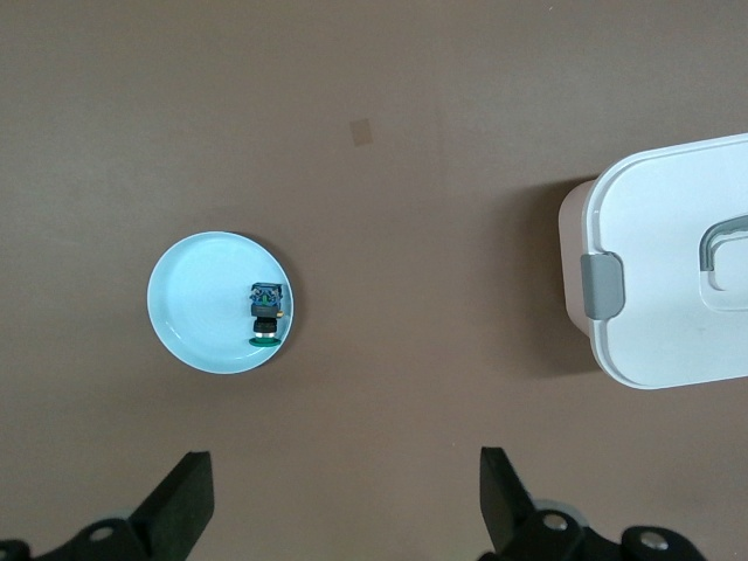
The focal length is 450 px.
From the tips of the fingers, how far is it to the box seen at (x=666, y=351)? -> Roughly 41.1 centimetres.
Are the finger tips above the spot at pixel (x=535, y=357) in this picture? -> No.
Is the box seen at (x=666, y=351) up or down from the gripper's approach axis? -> Down.
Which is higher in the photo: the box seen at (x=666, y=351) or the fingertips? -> The box seen at (x=666, y=351).
